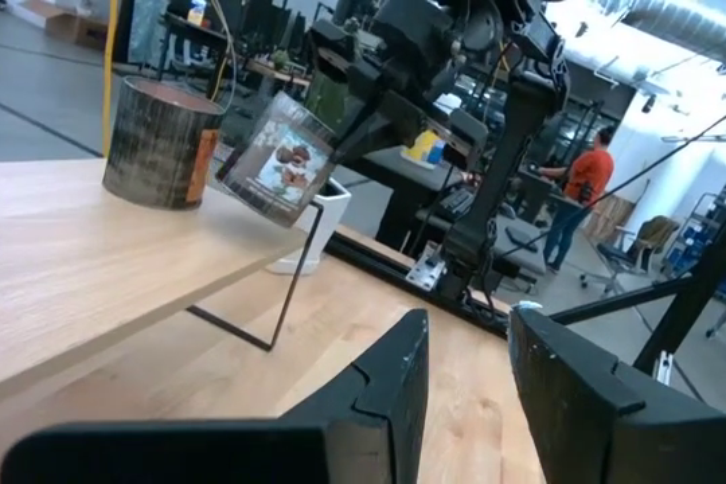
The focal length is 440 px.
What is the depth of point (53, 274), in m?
0.24
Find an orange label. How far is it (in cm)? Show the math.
Location: (209, 141)
Endpoints: (191, 200), (212, 129)
Size in the image = √((212 − 191)² + (200 − 129)²) = 74 px
True size ≈ 6.5 cm
Distance = focal length × true size / size in the image = 440 × 6.5 / 74 = 38.6 cm
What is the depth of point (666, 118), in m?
5.29
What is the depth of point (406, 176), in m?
1.10
